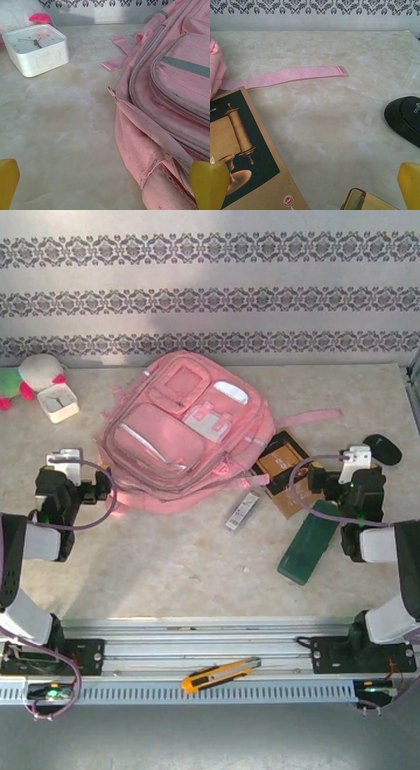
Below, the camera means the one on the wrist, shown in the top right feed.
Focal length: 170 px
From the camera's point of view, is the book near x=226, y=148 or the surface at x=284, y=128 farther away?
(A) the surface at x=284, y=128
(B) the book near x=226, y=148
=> (A) the surface at x=284, y=128
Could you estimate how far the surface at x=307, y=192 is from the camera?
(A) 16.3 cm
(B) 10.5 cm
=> (A) 16.3 cm
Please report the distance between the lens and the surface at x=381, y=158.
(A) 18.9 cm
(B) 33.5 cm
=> (A) 18.9 cm
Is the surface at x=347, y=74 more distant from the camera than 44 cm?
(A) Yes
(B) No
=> (B) No
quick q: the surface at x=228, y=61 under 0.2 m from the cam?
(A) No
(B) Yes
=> (A) No
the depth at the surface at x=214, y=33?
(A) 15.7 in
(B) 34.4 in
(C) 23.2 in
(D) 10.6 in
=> (A) 15.7 in
